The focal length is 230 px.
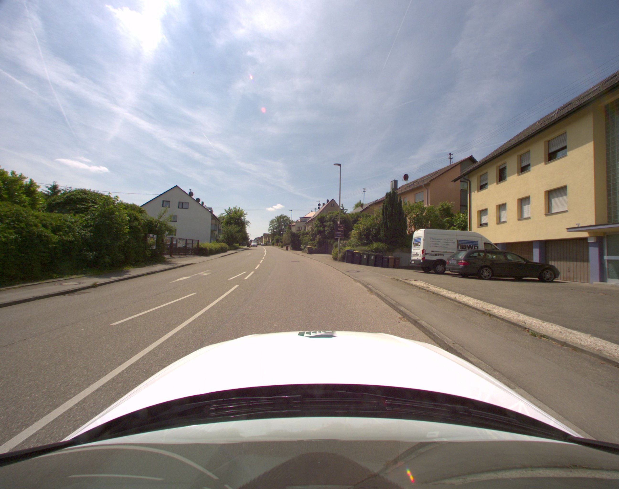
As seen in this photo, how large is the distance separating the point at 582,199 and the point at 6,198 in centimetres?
3204

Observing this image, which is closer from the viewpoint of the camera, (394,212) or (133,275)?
(133,275)

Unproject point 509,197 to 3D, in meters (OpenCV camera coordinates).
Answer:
(12.74, -2.93, 15.11)

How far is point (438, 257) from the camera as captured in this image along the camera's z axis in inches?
547

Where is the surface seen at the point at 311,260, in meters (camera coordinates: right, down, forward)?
(-0.22, 1.68, 22.70)

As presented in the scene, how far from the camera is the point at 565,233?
11510 mm

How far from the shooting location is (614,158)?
396 inches

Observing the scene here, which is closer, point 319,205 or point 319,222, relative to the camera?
point 319,222

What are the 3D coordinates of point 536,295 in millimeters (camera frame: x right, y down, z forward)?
(6448, 1503, 6718)

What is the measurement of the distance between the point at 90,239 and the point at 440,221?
80.7 ft

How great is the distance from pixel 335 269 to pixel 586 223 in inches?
475

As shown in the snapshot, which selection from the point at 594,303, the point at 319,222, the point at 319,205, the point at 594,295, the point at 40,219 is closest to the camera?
the point at 594,303

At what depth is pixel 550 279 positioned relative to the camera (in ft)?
36.1

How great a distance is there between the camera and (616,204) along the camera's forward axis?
388 inches

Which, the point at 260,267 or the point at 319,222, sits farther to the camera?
the point at 319,222

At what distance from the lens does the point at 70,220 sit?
11617 millimetres

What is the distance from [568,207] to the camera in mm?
11390

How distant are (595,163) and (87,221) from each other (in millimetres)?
24137

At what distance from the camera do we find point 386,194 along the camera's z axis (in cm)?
2015

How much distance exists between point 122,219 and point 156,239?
4174 millimetres

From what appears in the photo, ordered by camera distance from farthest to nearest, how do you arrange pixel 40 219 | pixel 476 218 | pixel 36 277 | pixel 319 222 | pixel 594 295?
pixel 319 222 → pixel 476 218 → pixel 40 219 → pixel 36 277 → pixel 594 295

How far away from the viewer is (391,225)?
1901cm

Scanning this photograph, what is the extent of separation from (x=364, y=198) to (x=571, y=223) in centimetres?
3696
